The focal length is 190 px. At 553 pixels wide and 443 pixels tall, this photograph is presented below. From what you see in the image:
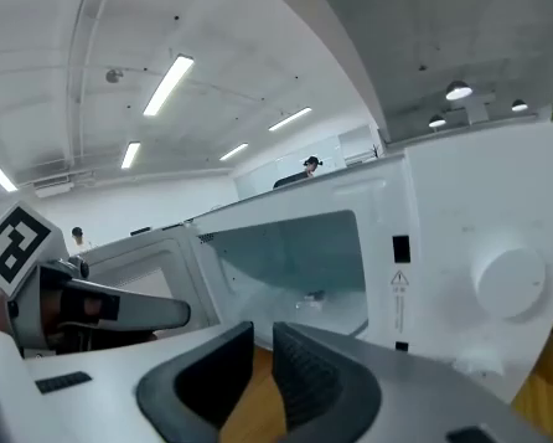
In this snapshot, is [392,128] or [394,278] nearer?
[394,278]

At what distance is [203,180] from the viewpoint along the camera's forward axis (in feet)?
17.002

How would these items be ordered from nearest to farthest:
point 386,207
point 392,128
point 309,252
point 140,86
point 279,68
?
point 386,207 → point 309,252 → point 140,86 → point 279,68 → point 392,128

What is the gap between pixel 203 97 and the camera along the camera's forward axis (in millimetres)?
2853

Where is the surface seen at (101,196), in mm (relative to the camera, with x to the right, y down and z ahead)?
(-4023, -634, 3300)

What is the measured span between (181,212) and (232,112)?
9.026ft

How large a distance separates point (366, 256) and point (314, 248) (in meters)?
0.323

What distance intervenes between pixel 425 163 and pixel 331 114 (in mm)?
4921

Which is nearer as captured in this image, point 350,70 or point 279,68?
point 350,70

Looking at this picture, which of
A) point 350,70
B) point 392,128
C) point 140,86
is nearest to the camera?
point 350,70

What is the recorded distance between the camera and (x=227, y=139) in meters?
4.543

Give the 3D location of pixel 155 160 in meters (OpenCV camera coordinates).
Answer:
(-3.056, -1.595, 4.147)

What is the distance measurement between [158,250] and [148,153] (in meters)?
4.885

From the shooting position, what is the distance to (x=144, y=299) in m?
0.110

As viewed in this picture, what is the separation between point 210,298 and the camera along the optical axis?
32.7cm

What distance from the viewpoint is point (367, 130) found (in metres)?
3.931

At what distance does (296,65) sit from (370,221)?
12.050 feet

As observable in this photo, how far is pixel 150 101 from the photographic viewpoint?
1.915 m

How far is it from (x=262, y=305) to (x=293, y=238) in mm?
198

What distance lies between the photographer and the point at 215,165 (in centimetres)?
521.7

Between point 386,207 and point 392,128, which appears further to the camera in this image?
point 392,128

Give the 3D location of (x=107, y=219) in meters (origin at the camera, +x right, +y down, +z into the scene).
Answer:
(-3.805, -0.106, 3.307)

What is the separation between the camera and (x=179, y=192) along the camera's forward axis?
15.154 ft
